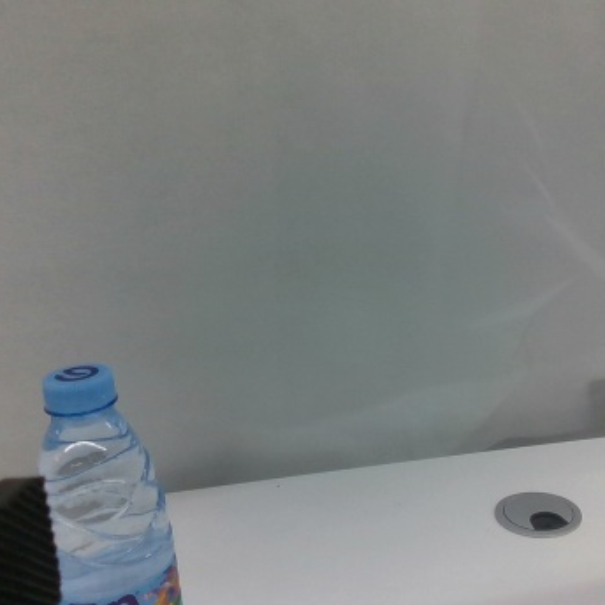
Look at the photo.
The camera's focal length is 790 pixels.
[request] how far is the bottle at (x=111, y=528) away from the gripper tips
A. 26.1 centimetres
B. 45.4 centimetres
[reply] A. 26.1 centimetres
